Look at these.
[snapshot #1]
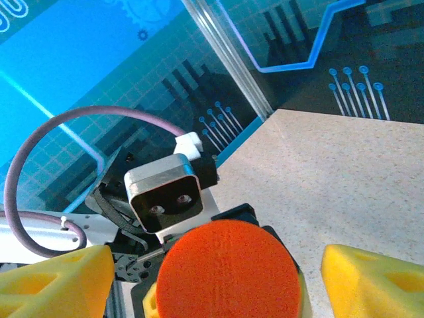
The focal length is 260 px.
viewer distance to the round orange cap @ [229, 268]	9 cm
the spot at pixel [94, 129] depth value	72 cm
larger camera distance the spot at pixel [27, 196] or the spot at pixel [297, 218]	the spot at pixel [27, 196]
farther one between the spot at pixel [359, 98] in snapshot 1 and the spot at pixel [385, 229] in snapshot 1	the spot at pixel [359, 98] in snapshot 1
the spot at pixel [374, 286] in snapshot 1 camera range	6 cm
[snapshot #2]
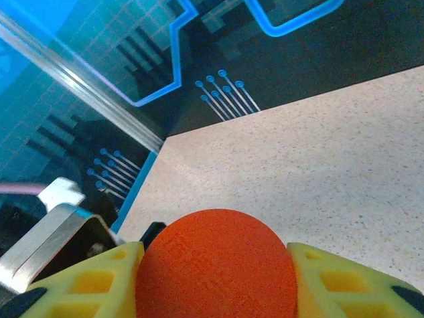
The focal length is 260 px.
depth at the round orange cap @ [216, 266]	7 cm
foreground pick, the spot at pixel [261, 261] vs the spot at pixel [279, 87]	the spot at pixel [261, 261]
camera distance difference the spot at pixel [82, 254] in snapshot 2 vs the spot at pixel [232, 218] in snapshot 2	4 cm
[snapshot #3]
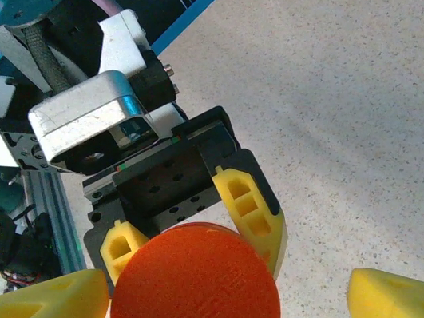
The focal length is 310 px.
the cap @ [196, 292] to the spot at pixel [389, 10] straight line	53 cm
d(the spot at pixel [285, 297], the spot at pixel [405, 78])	31 cm
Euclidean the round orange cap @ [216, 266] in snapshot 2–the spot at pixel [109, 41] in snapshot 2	65 cm
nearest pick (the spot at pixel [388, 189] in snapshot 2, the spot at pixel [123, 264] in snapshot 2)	the spot at pixel [123, 264] in snapshot 2
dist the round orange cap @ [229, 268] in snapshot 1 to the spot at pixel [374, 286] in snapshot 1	4 cm
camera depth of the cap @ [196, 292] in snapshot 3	9 cm
